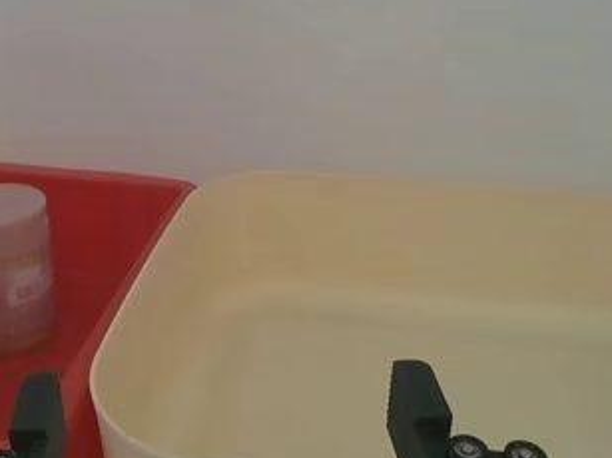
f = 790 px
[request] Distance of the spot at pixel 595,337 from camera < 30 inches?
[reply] Yep
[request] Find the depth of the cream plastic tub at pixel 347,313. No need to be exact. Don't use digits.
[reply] Seventeen inches
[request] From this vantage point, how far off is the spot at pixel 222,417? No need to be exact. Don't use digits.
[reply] Fourteen inches
